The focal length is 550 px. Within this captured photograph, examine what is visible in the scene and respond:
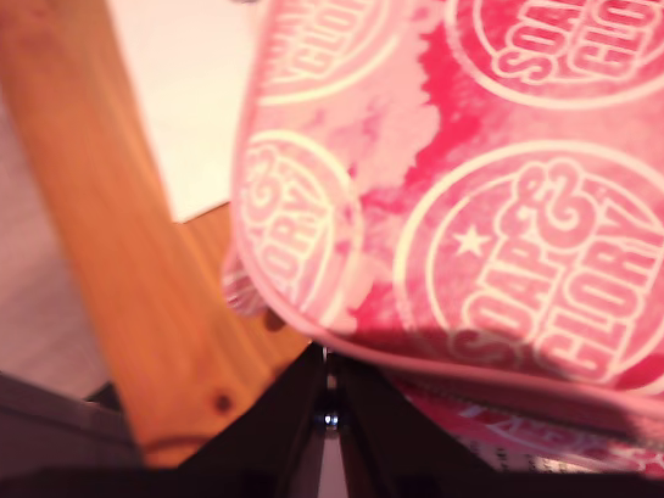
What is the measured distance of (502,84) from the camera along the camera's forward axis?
120 mm

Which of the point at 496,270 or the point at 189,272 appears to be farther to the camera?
the point at 189,272

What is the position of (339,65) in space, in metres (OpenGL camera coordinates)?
(0.002, 0.044, -0.131)

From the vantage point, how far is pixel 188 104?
25.6 cm

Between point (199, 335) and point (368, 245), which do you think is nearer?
point (368, 245)

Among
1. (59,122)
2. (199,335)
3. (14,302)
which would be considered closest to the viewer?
(199,335)

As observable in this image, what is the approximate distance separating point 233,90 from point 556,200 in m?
0.182

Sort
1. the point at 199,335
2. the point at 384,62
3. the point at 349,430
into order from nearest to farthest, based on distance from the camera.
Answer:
the point at 349,430
the point at 384,62
the point at 199,335

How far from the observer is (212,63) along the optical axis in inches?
10.39

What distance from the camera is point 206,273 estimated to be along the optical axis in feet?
0.720

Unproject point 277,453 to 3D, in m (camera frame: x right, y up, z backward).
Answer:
(-0.008, -0.030, -0.082)

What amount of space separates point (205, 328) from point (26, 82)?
176 millimetres

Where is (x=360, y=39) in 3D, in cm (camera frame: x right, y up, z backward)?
(0.7, 5.0, -13.2)

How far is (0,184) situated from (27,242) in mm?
165

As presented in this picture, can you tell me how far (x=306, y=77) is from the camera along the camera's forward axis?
13.2cm

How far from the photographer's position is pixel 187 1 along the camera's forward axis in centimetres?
28.5

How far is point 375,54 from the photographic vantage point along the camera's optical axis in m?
0.130

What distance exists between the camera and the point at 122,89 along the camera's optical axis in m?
0.268

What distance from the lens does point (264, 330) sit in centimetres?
20.6

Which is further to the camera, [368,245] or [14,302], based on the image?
[14,302]

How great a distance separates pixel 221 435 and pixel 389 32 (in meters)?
0.097

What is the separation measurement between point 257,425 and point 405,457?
25 mm

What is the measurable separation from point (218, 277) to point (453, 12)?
0.133m
